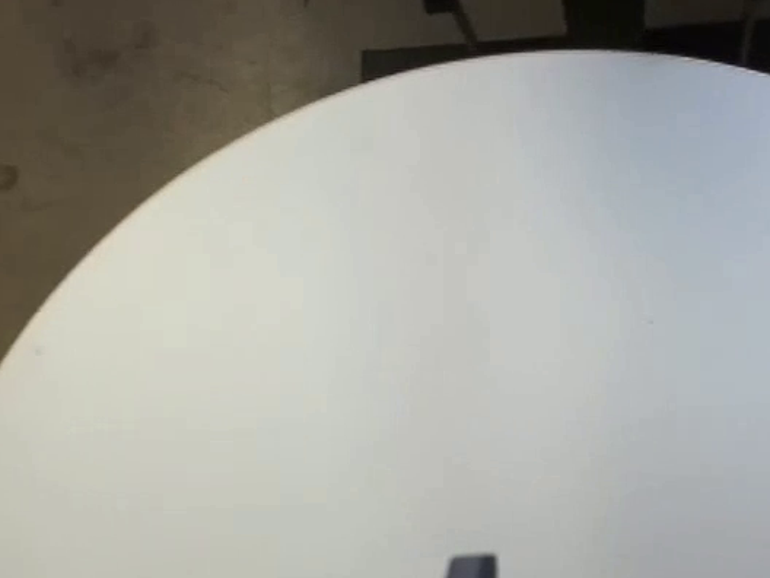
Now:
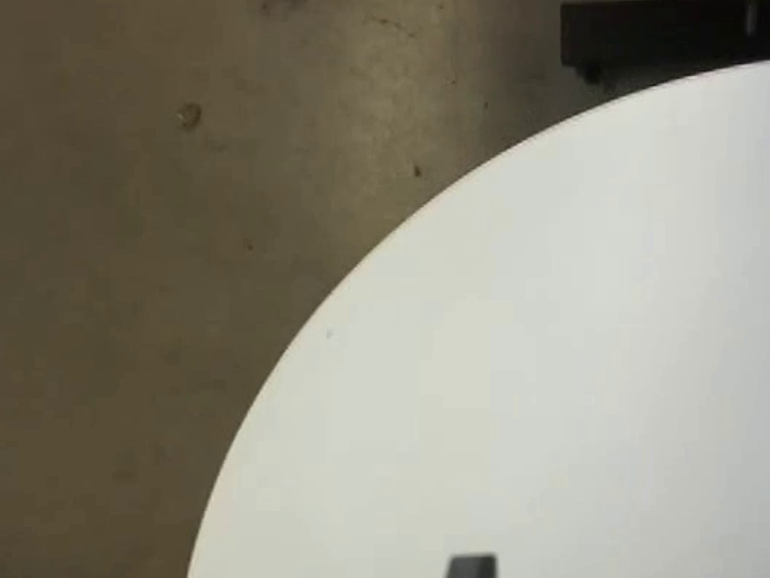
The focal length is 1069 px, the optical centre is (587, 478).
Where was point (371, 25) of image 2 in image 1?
[183, 82]
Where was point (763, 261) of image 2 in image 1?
[451, 257]
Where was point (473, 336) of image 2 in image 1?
[177, 347]
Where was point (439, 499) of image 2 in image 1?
[157, 513]
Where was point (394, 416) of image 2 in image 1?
[106, 432]
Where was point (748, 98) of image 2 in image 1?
[423, 101]
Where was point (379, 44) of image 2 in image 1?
[193, 100]
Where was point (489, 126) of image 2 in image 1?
hidden
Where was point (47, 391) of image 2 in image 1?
out of view
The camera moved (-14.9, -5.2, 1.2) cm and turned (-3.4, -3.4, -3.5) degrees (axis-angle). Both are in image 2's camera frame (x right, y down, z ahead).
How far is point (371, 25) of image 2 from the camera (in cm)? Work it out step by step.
Match in image 1: (183, 82)
Lens distortion: small
Without the rotation = (183, 82) rotated by (3.4, 3.4, 3.5) degrees = (272, -5)
Disparity in x = 272 - 371 = -99 px
Pixels from centre = 272 - 587 = -315 px
Depth = (focal length * move right - pixels from centre * move ahead) / disparity = (1069 * (-14.9) - (-315) * 1.2) / (-99) = (-15928.1 - (-378)) / (-99) = -15550.1 / (-99) = 157.1 cm
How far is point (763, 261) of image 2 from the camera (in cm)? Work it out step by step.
Match in image 1: (451, 257)
Lens distortion: small
Without the rotation = (451, 257) rotated by (3.4, 3.4, 3.5) degrees = (529, 185)
Disparity in x = 529 - 763 = -234 px
Pixels from centre = 529 - 587 = -58 px
Depth = (focal length * move right - pixels from centre * move ahead) / disparity = (1069 * (-14.9) - (-58) * 1.2) / (-234) = (-15928.1 - (-69.6)) / (-234) = -15858.5 / (-234) = 67.8 cm
